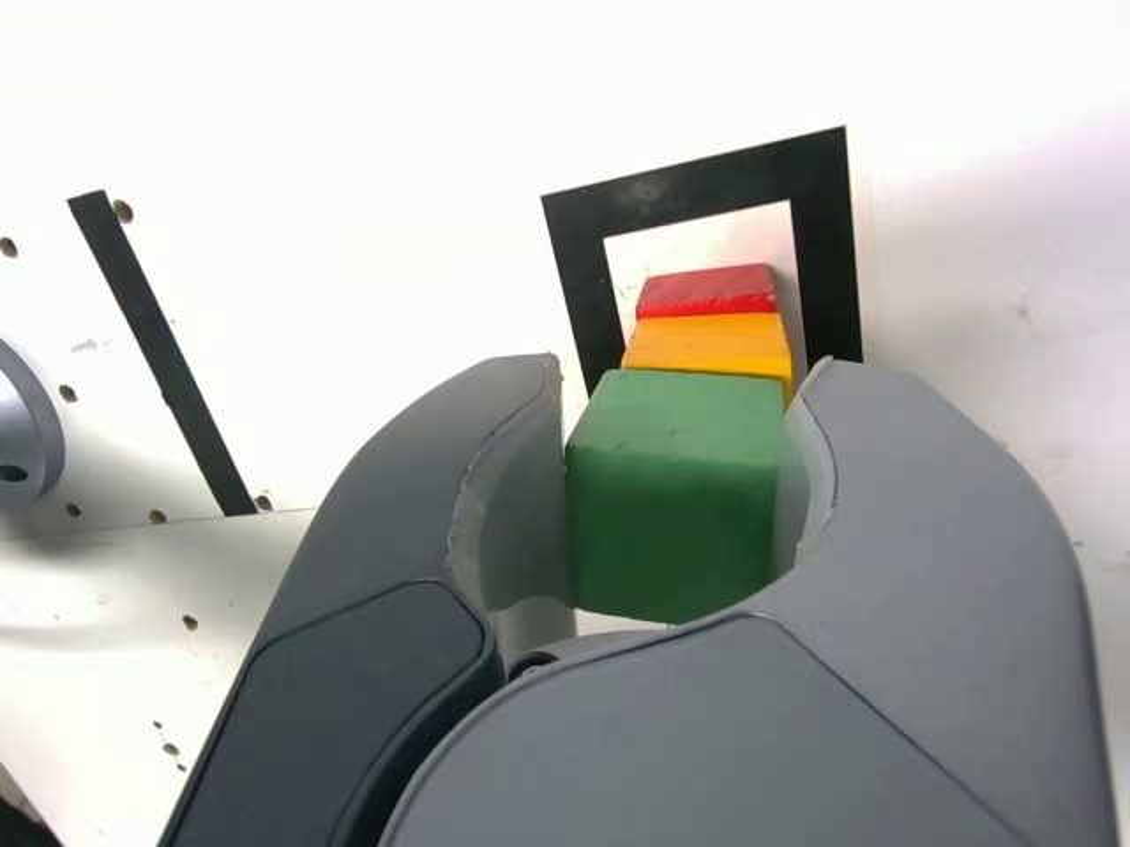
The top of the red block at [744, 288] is 40 millimeters above the table.
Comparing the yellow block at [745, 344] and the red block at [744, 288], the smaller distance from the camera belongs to the yellow block.
